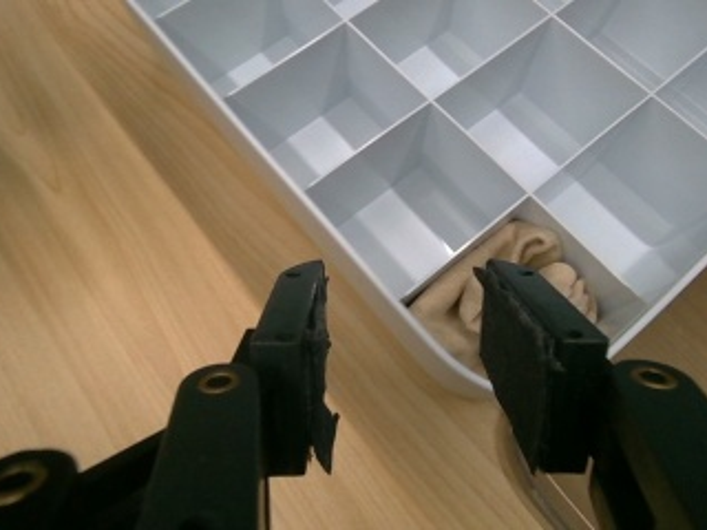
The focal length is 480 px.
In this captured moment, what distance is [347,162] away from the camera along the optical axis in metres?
0.208

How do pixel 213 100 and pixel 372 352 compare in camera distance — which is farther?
pixel 372 352

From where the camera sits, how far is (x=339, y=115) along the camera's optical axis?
0.910 feet

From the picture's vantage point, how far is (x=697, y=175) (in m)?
0.220

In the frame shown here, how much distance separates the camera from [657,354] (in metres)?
0.229

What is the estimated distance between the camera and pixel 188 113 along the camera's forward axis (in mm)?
286

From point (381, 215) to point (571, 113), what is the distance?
0.117m

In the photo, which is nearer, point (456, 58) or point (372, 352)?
point (372, 352)

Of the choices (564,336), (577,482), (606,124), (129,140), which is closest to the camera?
(564,336)

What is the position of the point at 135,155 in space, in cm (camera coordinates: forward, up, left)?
(27.9, 6.3, 12.5)

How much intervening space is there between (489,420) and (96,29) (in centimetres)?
33.3

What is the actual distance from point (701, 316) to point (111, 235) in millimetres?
309

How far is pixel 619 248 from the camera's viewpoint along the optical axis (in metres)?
0.246

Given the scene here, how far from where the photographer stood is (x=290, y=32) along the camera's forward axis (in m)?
0.294

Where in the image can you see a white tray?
[383,283]

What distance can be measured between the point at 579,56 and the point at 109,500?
0.841 ft

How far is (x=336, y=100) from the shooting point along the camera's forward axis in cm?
27.7

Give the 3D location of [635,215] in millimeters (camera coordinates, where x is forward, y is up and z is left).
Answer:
(251, 26, -150)
